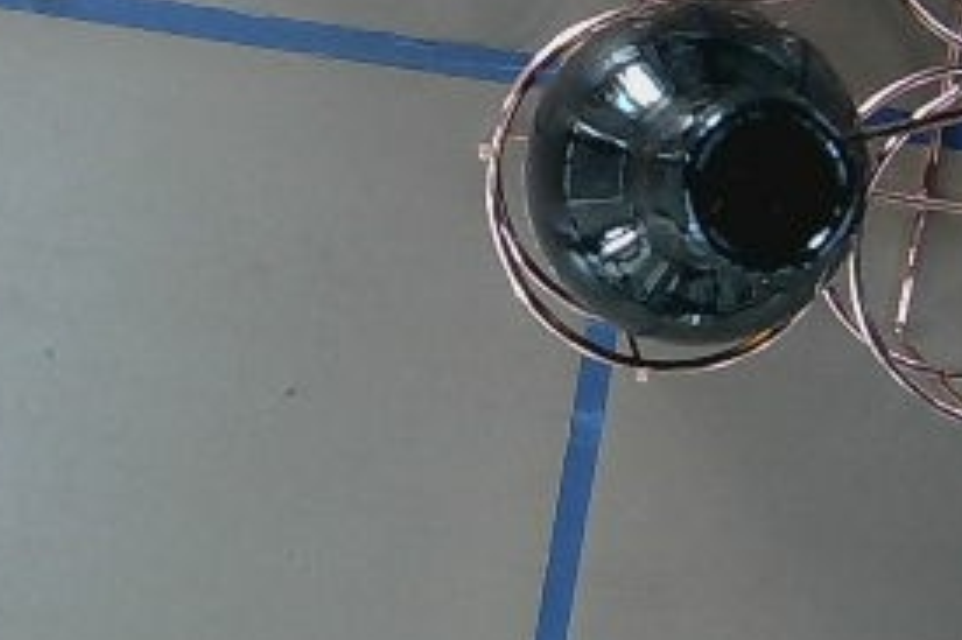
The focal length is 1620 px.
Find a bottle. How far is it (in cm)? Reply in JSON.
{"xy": [697, 152], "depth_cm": 23.8}
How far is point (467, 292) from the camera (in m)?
0.498
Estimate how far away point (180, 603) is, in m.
0.511
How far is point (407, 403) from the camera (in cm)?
50.2
